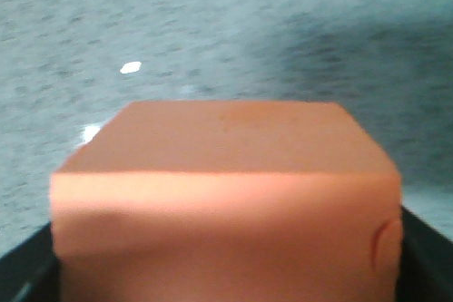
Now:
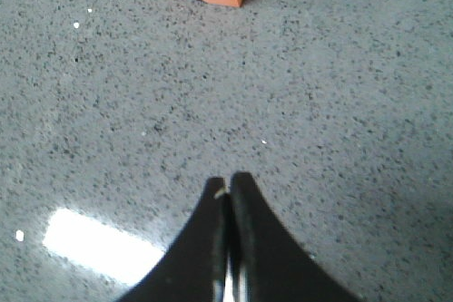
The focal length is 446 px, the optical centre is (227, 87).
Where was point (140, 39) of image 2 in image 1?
hidden
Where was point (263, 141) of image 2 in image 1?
out of view
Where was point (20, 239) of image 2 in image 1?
out of view
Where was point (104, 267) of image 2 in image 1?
out of view
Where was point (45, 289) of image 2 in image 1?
out of view
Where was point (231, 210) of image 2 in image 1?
on the gripper
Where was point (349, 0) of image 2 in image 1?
hidden
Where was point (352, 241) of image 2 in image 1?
out of view
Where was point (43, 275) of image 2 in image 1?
out of view
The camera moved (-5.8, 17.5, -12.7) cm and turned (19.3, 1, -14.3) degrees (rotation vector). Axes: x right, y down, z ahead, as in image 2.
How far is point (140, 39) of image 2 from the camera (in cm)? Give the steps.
Same point in image 1: hidden, so can't triangulate
Depth ≈ 31.7 cm
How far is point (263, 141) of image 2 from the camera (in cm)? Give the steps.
Same point in image 1: out of view, so can't triangulate
Depth ≈ 27.7 cm
